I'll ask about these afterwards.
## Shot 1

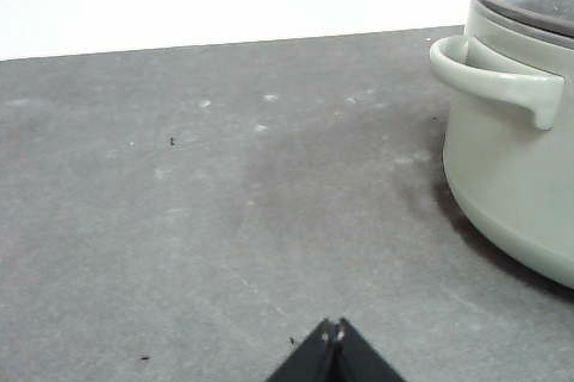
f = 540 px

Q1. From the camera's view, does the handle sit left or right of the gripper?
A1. right

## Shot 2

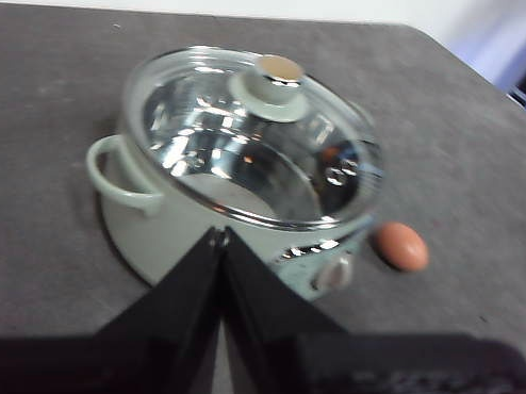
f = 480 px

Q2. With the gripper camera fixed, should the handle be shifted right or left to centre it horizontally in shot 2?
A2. right

